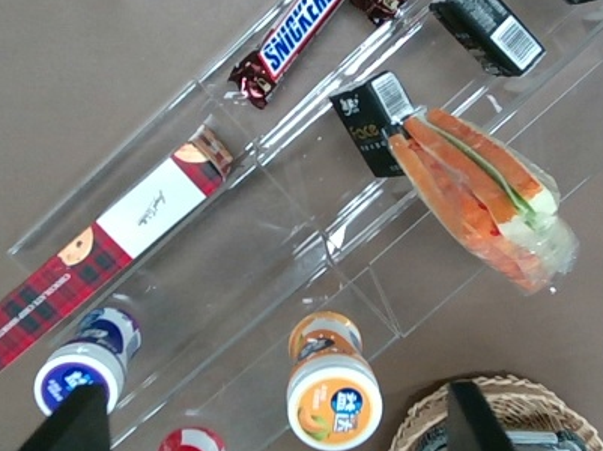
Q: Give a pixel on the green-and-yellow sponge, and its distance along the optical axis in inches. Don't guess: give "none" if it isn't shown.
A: none
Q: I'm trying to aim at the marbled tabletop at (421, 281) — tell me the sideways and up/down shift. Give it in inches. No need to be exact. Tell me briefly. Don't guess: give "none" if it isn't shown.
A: none
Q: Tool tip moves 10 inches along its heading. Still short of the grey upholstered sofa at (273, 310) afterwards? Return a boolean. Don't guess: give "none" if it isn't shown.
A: none
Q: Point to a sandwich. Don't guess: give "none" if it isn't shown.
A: (486, 203)
